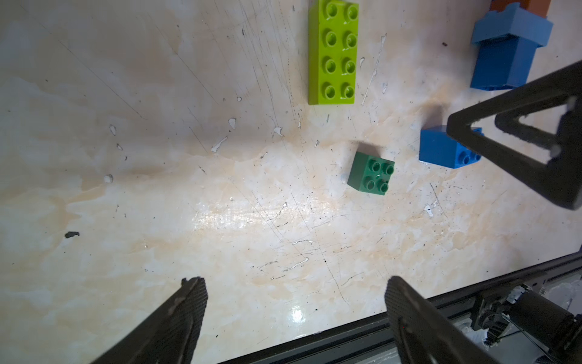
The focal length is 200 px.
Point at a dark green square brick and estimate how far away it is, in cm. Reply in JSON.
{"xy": [372, 170], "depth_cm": 17.8}
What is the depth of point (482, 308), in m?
0.34
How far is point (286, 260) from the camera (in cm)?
19.9
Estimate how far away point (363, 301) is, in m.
0.25
